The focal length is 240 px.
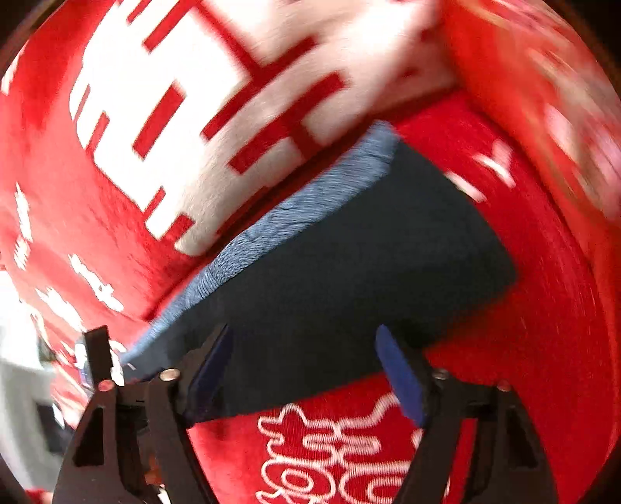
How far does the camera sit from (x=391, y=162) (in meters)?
0.18

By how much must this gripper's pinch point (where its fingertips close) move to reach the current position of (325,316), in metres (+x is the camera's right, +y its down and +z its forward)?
(0.015, 0.009, 0.055)

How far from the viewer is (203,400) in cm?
7.1

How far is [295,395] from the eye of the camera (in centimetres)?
18.3

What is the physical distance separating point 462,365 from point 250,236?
0.22m

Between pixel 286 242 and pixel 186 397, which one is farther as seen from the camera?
pixel 286 242

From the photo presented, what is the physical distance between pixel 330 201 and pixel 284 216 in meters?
0.05

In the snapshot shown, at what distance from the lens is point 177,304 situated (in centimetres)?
30.2

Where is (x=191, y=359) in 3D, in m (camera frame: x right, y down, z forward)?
(-0.048, 0.042, 0.085)

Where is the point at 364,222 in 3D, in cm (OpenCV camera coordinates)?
(4.6, -2.9, 18.3)

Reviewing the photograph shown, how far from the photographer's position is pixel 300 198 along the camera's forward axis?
0.695 feet

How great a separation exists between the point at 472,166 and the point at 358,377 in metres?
0.18

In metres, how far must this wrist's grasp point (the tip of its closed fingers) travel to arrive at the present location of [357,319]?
0.06

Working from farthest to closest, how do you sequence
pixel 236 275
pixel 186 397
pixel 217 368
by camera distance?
pixel 236 275, pixel 217 368, pixel 186 397

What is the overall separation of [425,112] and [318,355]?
0.793 feet

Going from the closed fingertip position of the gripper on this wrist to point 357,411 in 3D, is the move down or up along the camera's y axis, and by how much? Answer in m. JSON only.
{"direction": "down", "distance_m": 0.078}

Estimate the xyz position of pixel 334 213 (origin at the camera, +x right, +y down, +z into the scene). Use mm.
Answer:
(25, -39, 200)

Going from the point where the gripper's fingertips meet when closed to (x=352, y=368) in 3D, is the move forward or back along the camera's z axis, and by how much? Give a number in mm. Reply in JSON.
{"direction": "forward", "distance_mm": 33}

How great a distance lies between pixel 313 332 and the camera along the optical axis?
18.8cm

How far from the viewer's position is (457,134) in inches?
6.11

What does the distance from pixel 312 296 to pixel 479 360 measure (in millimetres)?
138

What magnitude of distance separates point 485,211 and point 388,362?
12.7 cm

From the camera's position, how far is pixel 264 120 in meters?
0.18

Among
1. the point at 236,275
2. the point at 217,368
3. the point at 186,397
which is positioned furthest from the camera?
the point at 236,275

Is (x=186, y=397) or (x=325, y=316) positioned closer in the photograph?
(x=186, y=397)

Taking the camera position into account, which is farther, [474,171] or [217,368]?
[474,171]

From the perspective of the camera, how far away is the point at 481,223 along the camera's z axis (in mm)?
128
